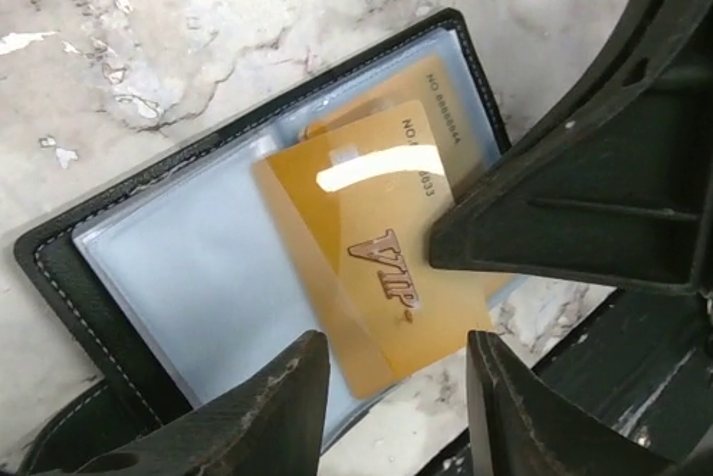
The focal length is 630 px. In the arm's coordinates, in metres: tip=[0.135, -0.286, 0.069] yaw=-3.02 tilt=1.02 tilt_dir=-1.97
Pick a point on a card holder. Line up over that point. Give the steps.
Card holder: pixel (134, 401)
Going straight down, the gripper lands at: (295, 321)
Error right in the image: about -0.046 m
Error up in the image: about -0.017 m
Image right, in the arm's axes = (cos(yaw), sin(yaw)) = (cos(-3.02), sin(-3.02)) = (-0.993, -0.121)
Image up, in the arm's axes = (-sin(yaw), cos(yaw)) = (0.121, -0.993)
Move = error right * image right + error up * image up = -0.046 * (-0.993, -0.121) + (-0.017) * (0.121, -0.993) = (0.044, 0.022) m
Goal = tip + move = (0.135, -0.286) + (0.044, 0.022) = (0.179, -0.264) m
Distance to move = sqrt(0.044^2 + 0.022^2) = 0.049 m
Lined up to begin with (within 0.02 m)? 0.049 >= 0.02, so no
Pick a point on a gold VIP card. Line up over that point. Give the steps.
Gold VIP card: pixel (354, 187)
Going straight down, the gripper lands at: (295, 321)
Error right in the image: about 0.014 m
Error up in the image: about 0.041 m
Image right, in the arm's axes = (cos(yaw), sin(yaw)) = (cos(-3.02), sin(-3.02)) = (-0.993, -0.121)
Image up, in the arm's axes = (-sin(yaw), cos(yaw)) = (0.121, -0.993)
Move = error right * image right + error up * image up = 0.014 * (-0.993, -0.121) + 0.041 * (0.121, -0.993) = (-0.009, -0.042) m
Goal = tip + move = (0.135, -0.286) + (-0.009, -0.042) = (0.126, -0.328) m
Distance to move = sqrt((-0.009)^2 + (-0.042)^2) = 0.043 m
Lined up to begin with (within 0.02 m)? 0.043 >= 0.02, so no
